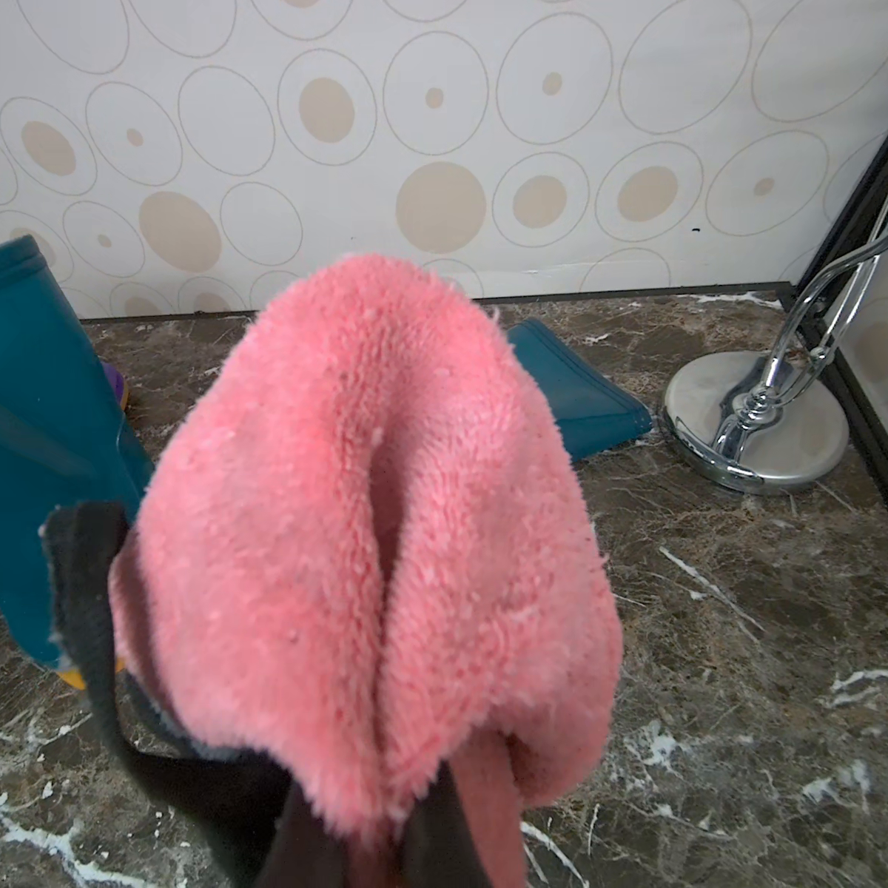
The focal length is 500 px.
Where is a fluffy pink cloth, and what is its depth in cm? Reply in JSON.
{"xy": [363, 596], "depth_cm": 7.5}
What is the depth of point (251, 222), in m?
0.62
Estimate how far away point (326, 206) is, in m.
0.60
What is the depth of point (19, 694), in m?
0.43
